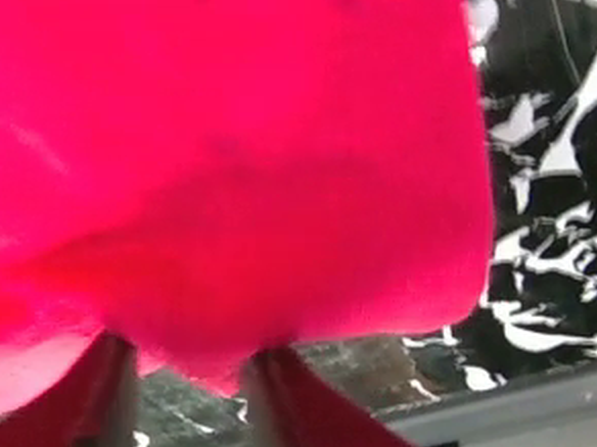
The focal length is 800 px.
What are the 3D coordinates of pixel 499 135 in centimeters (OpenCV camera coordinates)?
(2.8, -1.3, 11.9)

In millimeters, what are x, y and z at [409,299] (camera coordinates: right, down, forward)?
(18, 13, 136)

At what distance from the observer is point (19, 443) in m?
0.085

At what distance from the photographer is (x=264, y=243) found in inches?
4.90

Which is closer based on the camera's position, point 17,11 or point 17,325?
point 17,11

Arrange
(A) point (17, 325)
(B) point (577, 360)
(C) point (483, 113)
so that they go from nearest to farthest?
(C) point (483, 113)
(A) point (17, 325)
(B) point (577, 360)

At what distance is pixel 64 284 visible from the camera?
0.128m

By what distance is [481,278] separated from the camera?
136 mm

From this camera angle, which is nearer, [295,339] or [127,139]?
[127,139]

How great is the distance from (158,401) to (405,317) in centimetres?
6.2

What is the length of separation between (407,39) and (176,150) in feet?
0.111

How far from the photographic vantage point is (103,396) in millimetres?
102

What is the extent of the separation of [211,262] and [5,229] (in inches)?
1.28

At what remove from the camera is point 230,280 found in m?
0.130

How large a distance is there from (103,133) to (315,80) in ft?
0.097

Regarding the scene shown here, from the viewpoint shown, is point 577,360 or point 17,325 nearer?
point 17,325

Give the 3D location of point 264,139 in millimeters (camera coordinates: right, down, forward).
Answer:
(-5, -11, 111)

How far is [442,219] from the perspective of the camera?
12.5 cm

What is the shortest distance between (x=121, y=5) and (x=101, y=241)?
41 mm

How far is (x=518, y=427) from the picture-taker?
0.192 metres

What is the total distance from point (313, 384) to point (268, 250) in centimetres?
2.5

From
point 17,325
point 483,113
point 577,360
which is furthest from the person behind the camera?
point 577,360

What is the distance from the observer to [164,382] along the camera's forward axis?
0.540 feet
